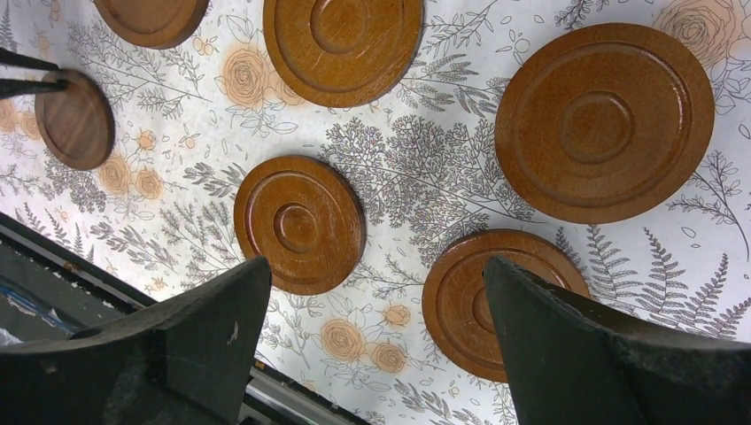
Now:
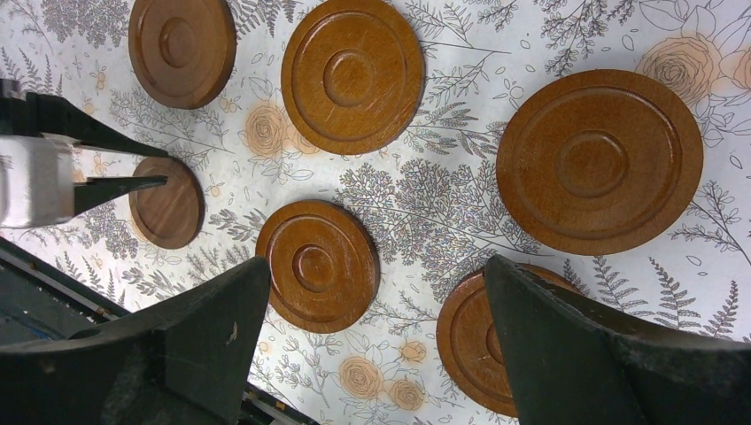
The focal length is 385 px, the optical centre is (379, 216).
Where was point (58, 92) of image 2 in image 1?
[6, 21]
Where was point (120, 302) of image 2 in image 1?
[88, 258]
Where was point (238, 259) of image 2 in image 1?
[216, 218]
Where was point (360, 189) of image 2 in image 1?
[348, 146]
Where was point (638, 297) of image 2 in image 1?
[629, 267]
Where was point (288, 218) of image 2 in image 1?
[269, 174]
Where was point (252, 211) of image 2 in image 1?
[231, 165]
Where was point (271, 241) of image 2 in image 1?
[251, 198]
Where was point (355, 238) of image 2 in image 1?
[341, 198]
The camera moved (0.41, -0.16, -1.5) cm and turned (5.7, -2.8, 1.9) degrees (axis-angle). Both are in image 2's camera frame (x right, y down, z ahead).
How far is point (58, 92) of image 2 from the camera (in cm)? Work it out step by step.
Same point in image 1: (6, 21)
Lens distortion: small
With the camera's turn undone = (6, 21) rotated by (-5.7, 2.8, -1.9) degrees = (50, 85)
Shift in x = 50 - 58 = -8 px, too small to triangulate
Depth ≈ 39.4 cm
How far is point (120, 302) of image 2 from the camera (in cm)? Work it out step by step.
Same point in image 1: (88, 258)
Lens distortion: small
With the camera's turn undone = (88, 258) rotated by (-5.7, 2.8, -1.9) degrees = (114, 304)
Shift in x = 114 - 120 = -6 px, too small to triangulate
Depth ≈ 41.4 cm
